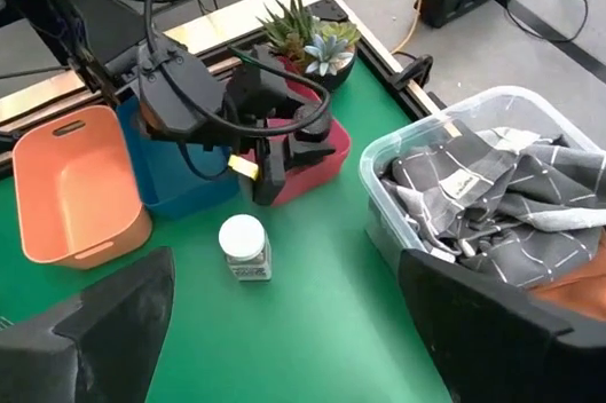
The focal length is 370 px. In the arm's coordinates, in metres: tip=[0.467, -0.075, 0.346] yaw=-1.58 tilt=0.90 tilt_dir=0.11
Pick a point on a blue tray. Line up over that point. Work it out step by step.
Blue tray: at (179, 179)
Going straight down, the gripper lands at: (308, 374)
Error right in the picture: about -0.166 m
Error up in the picture: about 0.256 m
Picture right, in the arm's axes = (cos(yaw), sin(yaw)) = (cos(-1.58), sin(-1.58)) = (-0.009, -1.000)
Picture up, in the arm's axes = (-sin(yaw), cos(yaw)) = (1.000, -0.009)
Move = error right * picture right + error up * picture up = -0.166 * (-0.009, -1.000) + 0.256 * (1.000, -0.009) = (0.257, 0.164) m
Target = tip + move = (0.467, -0.075) + (0.257, 0.164) = (0.724, 0.089) m
Length of the move = sqrt(0.257^2 + 0.164^2) = 0.305 m
Lined up already (within 0.02 m)? 0.305 >= 0.02, so no
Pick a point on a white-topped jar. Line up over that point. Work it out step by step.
White-topped jar: at (244, 245)
Going straight down, the gripper lands at: (308, 374)
Error right in the picture: about -0.053 m
Error up in the picture: about 0.107 m
Picture right, in the arm's axes = (cos(yaw), sin(yaw)) = (cos(-1.58), sin(-1.58)) = (-0.009, -1.000)
Picture up, in the arm's axes = (-sin(yaw), cos(yaw)) = (1.000, -0.009)
Move = error right * picture right + error up * picture up = -0.053 * (-0.009, -1.000) + 0.107 * (1.000, -0.009) = (0.107, 0.052) m
Target = tip + move = (0.467, -0.075) + (0.107, 0.052) = (0.574, -0.023) m
Length of the move = sqrt(0.107^2 + 0.052^2) = 0.119 m
Lined up already (within 0.02 m)? 0.119 >= 0.02, so no
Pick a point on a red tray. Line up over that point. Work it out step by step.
Red tray: at (303, 183)
Going straight down, the gripper lands at: (308, 374)
Error right in the picture: about 0.009 m
Error up in the picture: about 0.220 m
Picture right, in the arm's axes = (cos(yaw), sin(yaw)) = (cos(-1.58), sin(-1.58)) = (-0.009, -1.000)
Picture up, in the arm's axes = (-sin(yaw), cos(yaw)) = (1.000, -0.009)
Move = error right * picture right + error up * picture up = 0.009 * (-0.009, -1.000) + 0.220 * (1.000, -0.009) = (0.220, -0.011) m
Target = tip + move = (0.467, -0.075) + (0.220, -0.011) = (0.687, -0.086) m
Length of the move = sqrt(0.220^2 + (-0.011)^2) = 0.220 m
Lined up already (within 0.02 m)? 0.220 >= 0.02, so no
